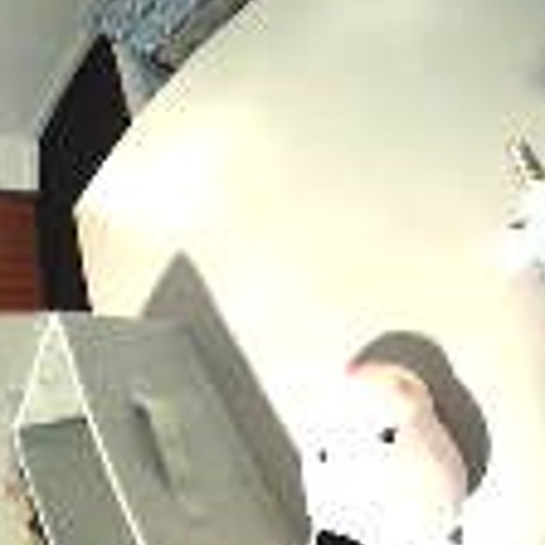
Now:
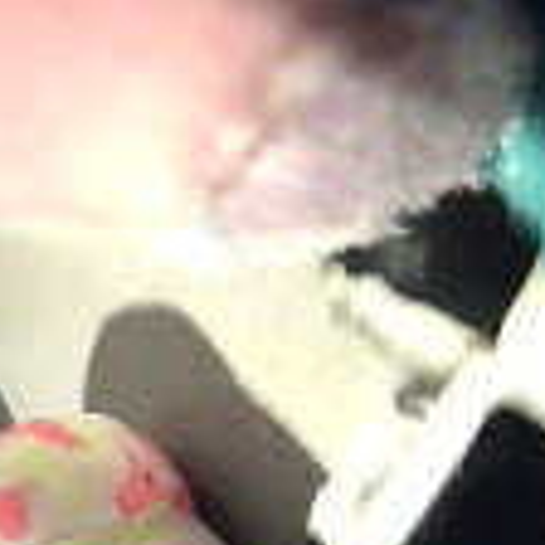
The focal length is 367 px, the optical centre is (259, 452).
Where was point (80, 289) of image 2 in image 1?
[372, 312]
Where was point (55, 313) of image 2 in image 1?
[344, 316]
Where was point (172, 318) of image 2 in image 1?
[430, 342]
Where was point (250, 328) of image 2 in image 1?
[465, 355]
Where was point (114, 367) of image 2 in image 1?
[384, 352]
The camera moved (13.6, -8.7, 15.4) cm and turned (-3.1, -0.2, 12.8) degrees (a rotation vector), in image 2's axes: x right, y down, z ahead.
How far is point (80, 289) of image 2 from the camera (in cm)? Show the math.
Same point in image 1: (372, 312)
Lens distortion: too large to triangulate
Depth ≈ 12.8 cm
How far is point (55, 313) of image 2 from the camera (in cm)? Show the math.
Same point in image 1: (344, 316)
Lens distortion: too large to triangulate
Depth ≈ 14.5 cm
